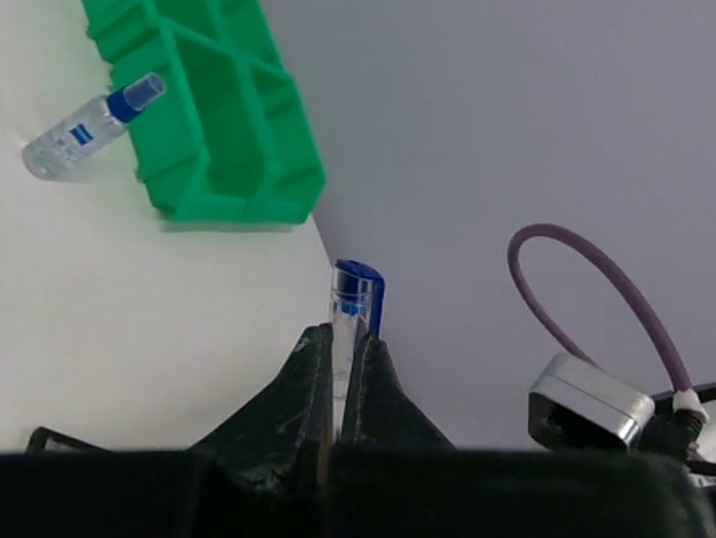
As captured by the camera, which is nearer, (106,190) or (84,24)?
(106,190)

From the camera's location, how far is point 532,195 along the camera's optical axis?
80.3 cm

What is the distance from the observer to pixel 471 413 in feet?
2.79

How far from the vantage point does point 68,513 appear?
0.03 metres

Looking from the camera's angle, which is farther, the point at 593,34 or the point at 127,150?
the point at 593,34

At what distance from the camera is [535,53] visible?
0.79m

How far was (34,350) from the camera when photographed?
431mm

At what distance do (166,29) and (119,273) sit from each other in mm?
227

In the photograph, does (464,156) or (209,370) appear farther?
(464,156)

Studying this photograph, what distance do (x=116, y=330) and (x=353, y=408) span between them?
44.9cm

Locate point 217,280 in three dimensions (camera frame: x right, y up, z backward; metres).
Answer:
(-0.141, -0.011, -0.641)

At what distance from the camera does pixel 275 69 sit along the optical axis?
0.76 m

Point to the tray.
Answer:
(220, 191)

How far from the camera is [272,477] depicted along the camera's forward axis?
6.4 cm

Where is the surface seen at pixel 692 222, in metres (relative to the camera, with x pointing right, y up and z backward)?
(0.393, 0.055, -0.726)

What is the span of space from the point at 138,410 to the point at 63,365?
0.232 feet

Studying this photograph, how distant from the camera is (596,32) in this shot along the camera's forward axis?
762mm

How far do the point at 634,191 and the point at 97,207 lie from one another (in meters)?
0.60
